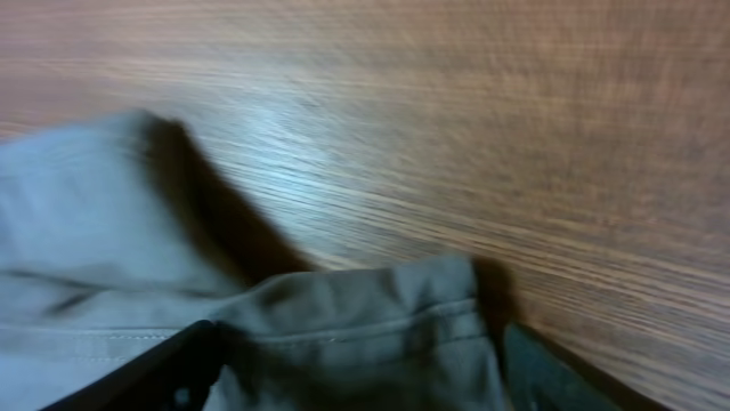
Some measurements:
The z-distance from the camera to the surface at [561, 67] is 4.1 inches.
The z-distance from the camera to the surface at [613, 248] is 3.8 inches.
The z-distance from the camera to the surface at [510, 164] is 4.3 inches.
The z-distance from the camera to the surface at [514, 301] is 4.2 inches.
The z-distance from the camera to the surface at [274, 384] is 4.2 inches.
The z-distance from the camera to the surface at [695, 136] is 3.6 inches.
